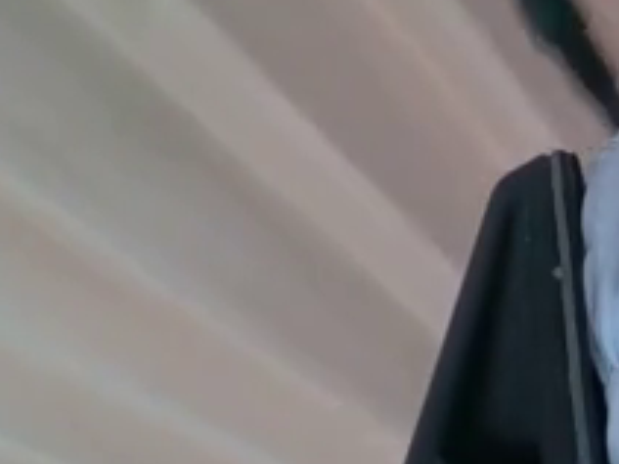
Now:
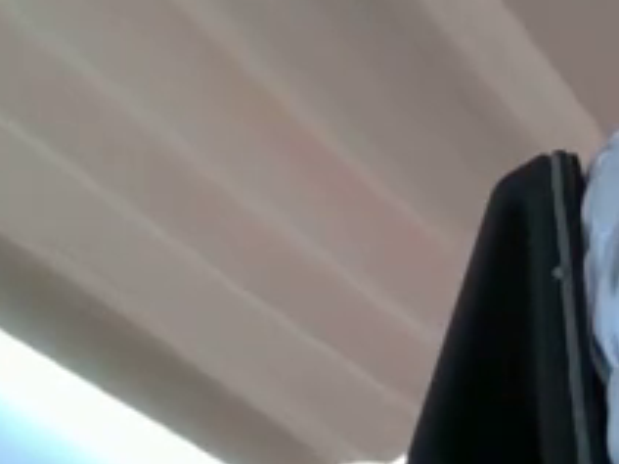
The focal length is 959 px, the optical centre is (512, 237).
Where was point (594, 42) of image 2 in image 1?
[317, 72]
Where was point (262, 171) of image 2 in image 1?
[4, 289]
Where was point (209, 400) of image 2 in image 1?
out of view
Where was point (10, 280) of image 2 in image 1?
out of view
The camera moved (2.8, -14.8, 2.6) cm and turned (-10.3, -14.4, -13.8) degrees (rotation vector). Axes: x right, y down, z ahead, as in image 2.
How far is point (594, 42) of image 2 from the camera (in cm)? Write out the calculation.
Same point in image 1: (317, 72)
Lens distortion: small
Corrected for the turn = (317, 72) rotated by (10.3, 14.4, 13.8) degrees = (623, -123)
Shift in y = -123 − 42 = -165 px
Pixels from centre = -123 − 237 = -360 px
Depth = (focal length × move down − pixels from centre × move ahead) ÷ shift = (959 × (-14.8) − (-360) × 2.6) ÷ (-165) = (-14193.2 − (-936)) ÷ (-165) = -13257.2 ÷ (-165) = 80.3 cm
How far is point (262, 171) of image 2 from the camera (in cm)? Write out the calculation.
Same point in image 1: (4, 289)
Lens distortion: small
Corrected for the turn = (4, 289) rotated by (10.3, 14.4, 13.8) degrees = (297, 34)
Shift in y = 34 − 171 = -137 px
Pixels from centre = 34 − 237 = -203 px
Depth = (focal length × move down − pixels from centre × move ahead) ÷ shift = (959 × (-14.8) − (-203) × 2.6) ÷ (-137) = (-14193.2 − (-527.8)) ÷ (-137) = -13665.4 ÷ (-137) = 99.7 cm
